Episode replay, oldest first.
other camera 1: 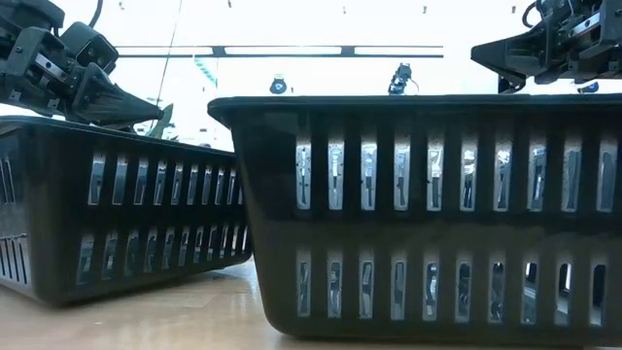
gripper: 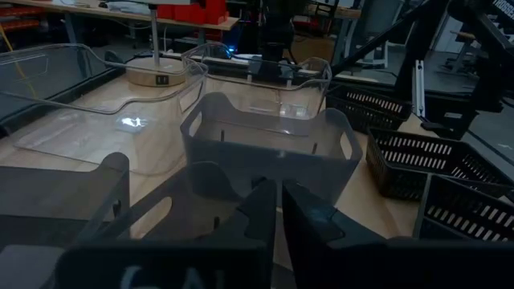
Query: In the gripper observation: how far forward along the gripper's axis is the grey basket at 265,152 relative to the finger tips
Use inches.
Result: 6.1 inches
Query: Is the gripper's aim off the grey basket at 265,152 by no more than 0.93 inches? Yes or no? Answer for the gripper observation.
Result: no
